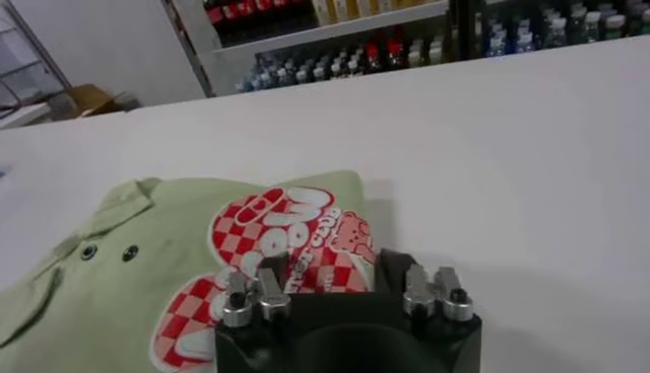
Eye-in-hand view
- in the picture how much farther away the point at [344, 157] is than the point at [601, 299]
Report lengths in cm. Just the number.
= 16.1
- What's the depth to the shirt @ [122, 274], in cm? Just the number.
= 26.4
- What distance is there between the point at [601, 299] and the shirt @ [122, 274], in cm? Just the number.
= 32.0
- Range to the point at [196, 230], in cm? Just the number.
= 28.1
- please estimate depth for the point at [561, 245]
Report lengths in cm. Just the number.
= 20.8
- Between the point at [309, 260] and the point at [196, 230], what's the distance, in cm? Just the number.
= 11.9
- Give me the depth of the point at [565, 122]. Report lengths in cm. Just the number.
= 29.7
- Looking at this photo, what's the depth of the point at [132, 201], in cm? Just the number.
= 34.7
